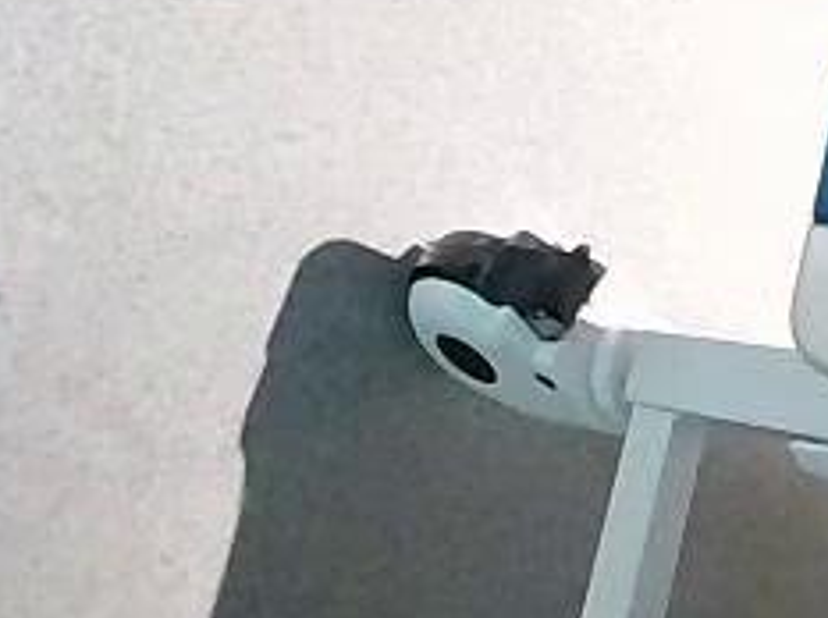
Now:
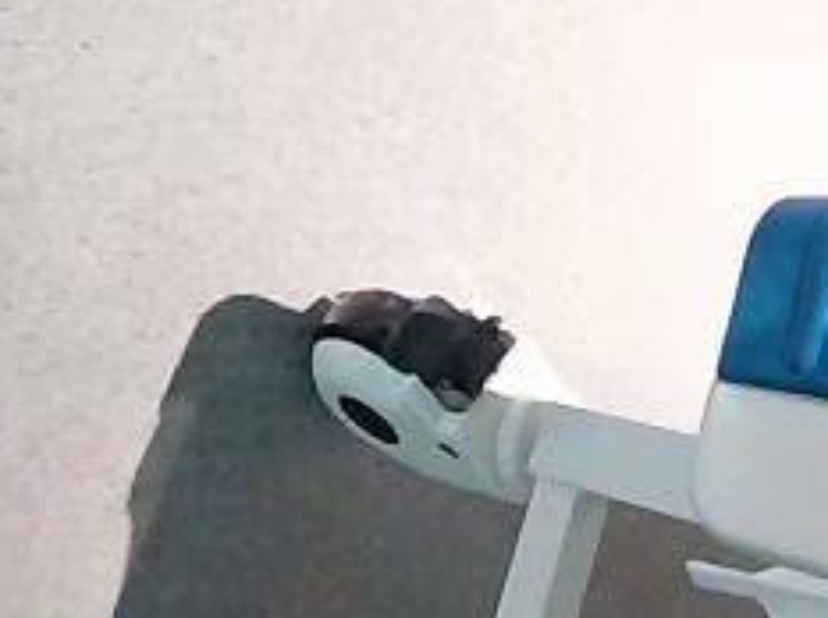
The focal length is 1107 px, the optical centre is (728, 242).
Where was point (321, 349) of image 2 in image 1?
[417, 290]
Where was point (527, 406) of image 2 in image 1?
[620, 335]
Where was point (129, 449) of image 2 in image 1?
[239, 388]
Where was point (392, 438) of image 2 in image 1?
[489, 377]
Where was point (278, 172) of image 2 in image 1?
[368, 120]
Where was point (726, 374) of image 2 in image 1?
[822, 217]
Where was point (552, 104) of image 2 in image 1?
[631, 55]
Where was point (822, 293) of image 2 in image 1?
out of view
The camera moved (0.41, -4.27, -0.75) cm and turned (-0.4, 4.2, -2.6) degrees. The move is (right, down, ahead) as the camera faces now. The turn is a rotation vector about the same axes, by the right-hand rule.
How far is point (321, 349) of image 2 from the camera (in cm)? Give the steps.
Same point in image 1: (417, 290)
Lens distortion: small
Corrected for the turn = (417, 290) rotated by (0.4, -4.2, 2.6) degrees = (326, 267)
Disparity in y = 267 - 349 = -82 px
Pixels from centre = 267 - 242 = 25 px
Depth = (focal length * move down - pixels from centre * move ahead) / disparity = (1107 * (-4.27) - 25 * (-0.75)) / (-82) = (-4726.89 - (-18.75)) / (-82) = -4708.14 / (-82) = 57.4 cm
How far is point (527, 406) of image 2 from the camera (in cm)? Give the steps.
Same point in image 1: (620, 335)
Lens distortion: small
Corrected for the turn = (620, 335) rotated by (0.4, -4.2, 2.6) degrees = (533, 321)
Disparity in y = 321 - 406 = -85 px
Pixels from centre = 321 - 242 = 79 px
Depth = (focal length * move down - pixels from centre * move ahead) / disparity = (1107 * (-4.27) - 79 * (-0.75)) / (-85) = (-4726.89 - (-59.25)) / (-85) = -4667.64 / (-85) = 54.9 cm
